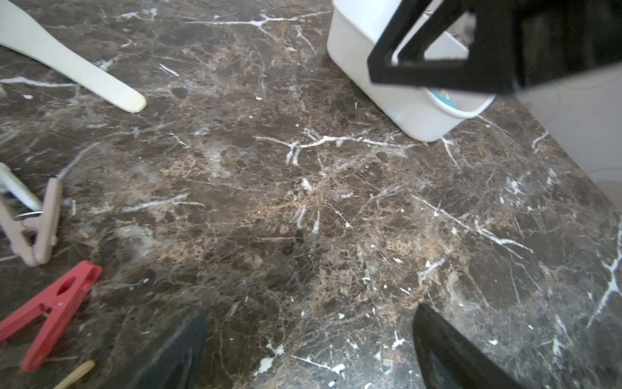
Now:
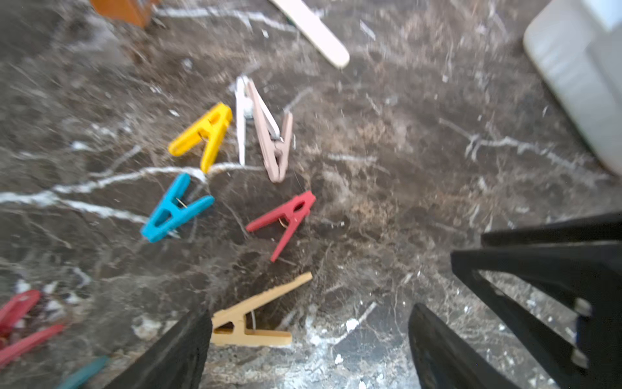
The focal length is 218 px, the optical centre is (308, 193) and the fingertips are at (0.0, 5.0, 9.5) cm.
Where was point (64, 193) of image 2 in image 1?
out of view
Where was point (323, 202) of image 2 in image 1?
[117, 264]
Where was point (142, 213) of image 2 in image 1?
out of view
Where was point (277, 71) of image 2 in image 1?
[46, 134]
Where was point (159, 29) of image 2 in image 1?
out of view
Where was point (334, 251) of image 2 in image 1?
[136, 317]
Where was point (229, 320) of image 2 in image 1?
out of view
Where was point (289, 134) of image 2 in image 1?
[50, 203]
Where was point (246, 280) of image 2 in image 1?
out of view
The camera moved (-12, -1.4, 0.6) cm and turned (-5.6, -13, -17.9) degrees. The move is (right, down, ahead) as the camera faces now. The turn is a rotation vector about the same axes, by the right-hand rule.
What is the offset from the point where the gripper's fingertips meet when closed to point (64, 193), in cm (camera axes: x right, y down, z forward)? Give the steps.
Match in image 1: out of view, so can't triangulate
Estimated depth ≈ 15.4 cm
Right of the camera = (x - centre x) * depth / focal length = (64 - 308) * 15.4 / 218 = -17.2 cm
Down from the camera = (y - centre y) * depth / focal length = (193 - 193) * 15.4 / 218 = 0.0 cm
From the fingertips = (right, down, depth) - fingertips = (-17.2, 0.0, 15.4) - (0.0, 5.0, 9.5) = (-17.2, -5.0, 5.9) cm
Between the fingers? no
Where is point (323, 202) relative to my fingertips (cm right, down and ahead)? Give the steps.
Match in image 1: (117, 264)
Lens distortion: small
Without the rotation = (117, 264) rotated by (5.6, 13, 17.9) degrees = (185, 188)
Parallax in x = 185 - 323 = -138 px
Pixels from centre = 185 - 308 = -123 px
Depth = (focal length * move right - pixels from centre * move ahead) / parallax = (218 * (-12) - (-123) * 0.6) / (-138) = (-2616 - (-73.8)) / (-138) = -2542.2 / (-138) = 18.4 cm
Right of the camera = (x - centre x) * depth / focal length = (323 - 308) * 18.4 / 218 = 1.3 cm
Down from the camera = (y - centre y) * depth / focal length = (202 - 193) * 18.4 / 218 = 0.8 cm
From the fingertips = (right, down, depth) - fingertips = (1.3, 0.8, 18.4) - (0.0, 5.0, 9.5) = (1.3, -4.2, 8.9) cm
Between the fingers? no
